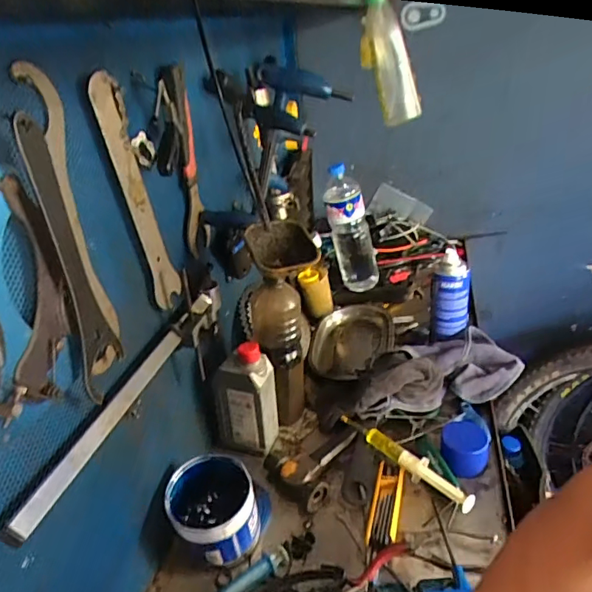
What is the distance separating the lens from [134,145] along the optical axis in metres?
0.52

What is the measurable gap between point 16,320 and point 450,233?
1138mm

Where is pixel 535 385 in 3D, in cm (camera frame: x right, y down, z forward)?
(63.5, 23.6, 127.8)

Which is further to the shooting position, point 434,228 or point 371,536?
point 434,228

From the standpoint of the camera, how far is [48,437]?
1.356 ft

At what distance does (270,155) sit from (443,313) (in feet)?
1.32

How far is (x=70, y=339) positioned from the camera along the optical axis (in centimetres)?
41.5

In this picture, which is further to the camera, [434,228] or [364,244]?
[434,228]

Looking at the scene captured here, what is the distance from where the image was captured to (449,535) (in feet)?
1.96

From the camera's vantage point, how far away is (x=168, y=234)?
0.58 m

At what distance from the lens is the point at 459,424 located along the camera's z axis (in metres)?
0.71

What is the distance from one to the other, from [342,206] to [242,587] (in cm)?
66.2

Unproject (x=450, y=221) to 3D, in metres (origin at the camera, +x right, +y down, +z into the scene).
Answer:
(0.409, -0.197, 1.274)

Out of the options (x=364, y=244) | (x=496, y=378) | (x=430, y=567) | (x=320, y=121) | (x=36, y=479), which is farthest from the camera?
(x=364, y=244)

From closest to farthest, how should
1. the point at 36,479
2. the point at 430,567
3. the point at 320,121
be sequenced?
the point at 36,479
the point at 430,567
the point at 320,121

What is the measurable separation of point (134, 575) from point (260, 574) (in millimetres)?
145

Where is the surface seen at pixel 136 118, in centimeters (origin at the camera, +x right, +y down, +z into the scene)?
(-18.3, -20.3, 55.2)

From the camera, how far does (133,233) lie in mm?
533

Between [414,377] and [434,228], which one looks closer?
[414,377]

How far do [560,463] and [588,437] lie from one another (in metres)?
0.10

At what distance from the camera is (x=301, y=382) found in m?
0.78

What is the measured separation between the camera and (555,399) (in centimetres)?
128.5

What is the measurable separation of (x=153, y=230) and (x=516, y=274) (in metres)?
1.07
